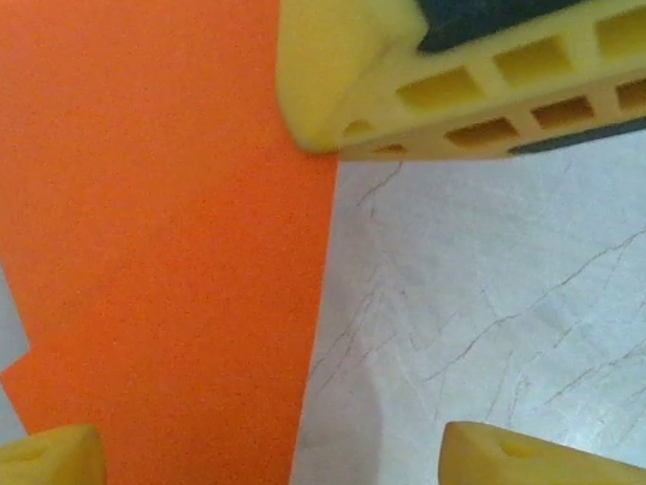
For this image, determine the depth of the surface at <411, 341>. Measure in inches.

6.1 inches

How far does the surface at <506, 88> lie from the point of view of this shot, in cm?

7.3 centimeters

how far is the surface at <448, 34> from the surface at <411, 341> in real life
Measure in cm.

10.7 centimeters

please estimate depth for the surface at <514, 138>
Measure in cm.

9.1 centimeters

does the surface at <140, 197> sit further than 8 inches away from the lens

no

